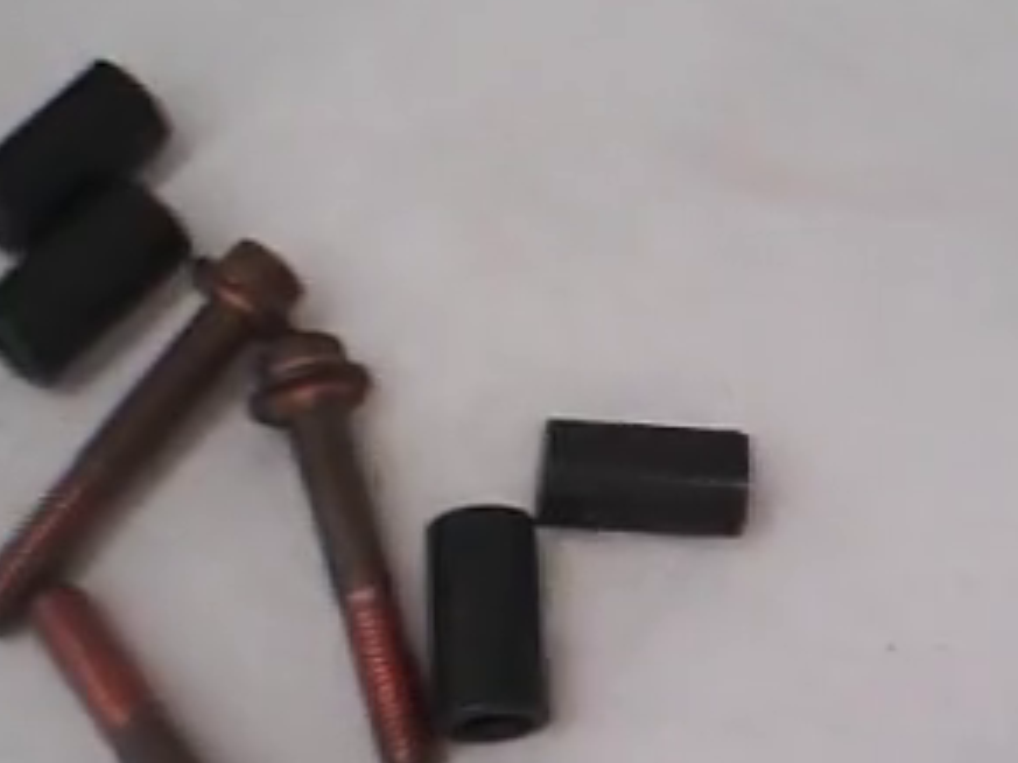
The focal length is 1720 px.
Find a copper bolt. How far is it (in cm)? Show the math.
Location: (309, 393)
Edge pixels: (299, 335), (367, 714)
Apparent span = √((367 − 299)² + (714 − 335)²) = 385 px
True span ≈ 6.1 cm
Distance from the camera = focal length × true span ÷ apparent span = 1720 × 6.1 ÷ 385 = 27.3 cm
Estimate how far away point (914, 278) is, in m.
0.31
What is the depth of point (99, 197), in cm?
28.3
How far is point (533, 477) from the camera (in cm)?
28.9
